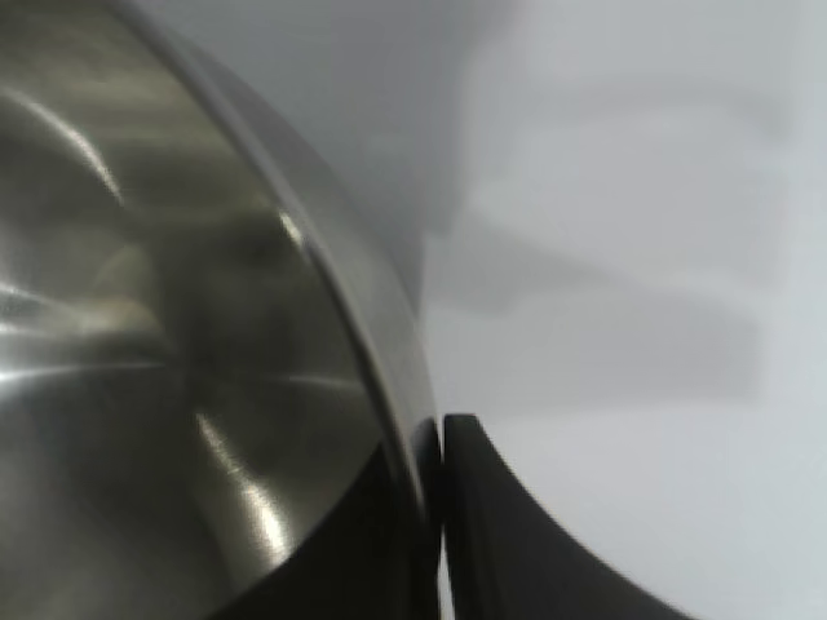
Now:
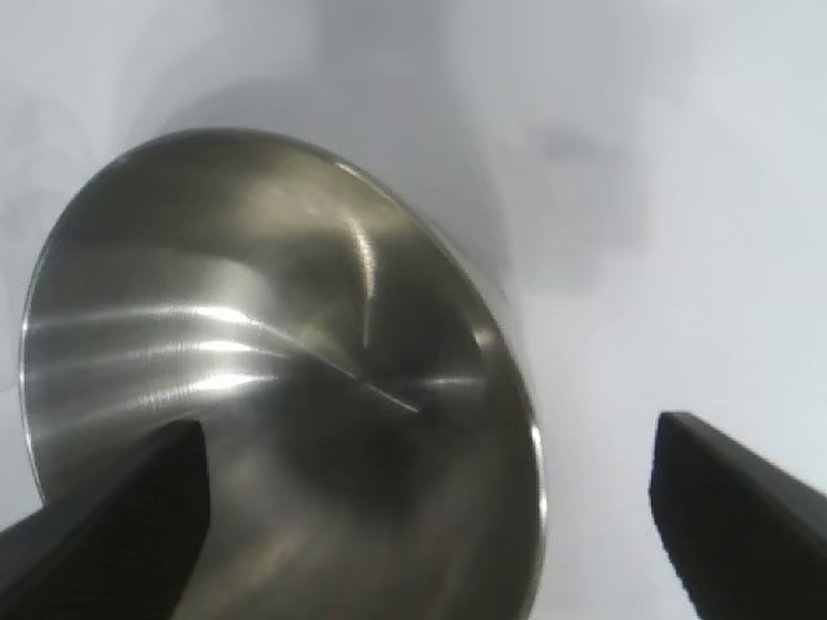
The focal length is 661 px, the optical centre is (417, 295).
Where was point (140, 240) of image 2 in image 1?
out of view
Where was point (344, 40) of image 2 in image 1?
out of view
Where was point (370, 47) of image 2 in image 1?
out of view
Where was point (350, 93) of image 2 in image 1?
out of view
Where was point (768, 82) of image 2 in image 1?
out of view
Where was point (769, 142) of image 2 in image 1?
out of view
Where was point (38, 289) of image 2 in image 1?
out of view
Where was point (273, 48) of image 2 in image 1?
out of view
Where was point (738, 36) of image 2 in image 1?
out of view
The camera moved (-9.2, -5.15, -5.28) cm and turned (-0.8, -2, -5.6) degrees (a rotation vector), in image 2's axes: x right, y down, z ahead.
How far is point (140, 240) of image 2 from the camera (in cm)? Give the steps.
In image 1: out of view, so can't triangulate
Estimated depth ≈ 25.2 cm
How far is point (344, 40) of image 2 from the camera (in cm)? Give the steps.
In image 1: out of view, so can't triangulate
Estimated depth ≈ 29.2 cm
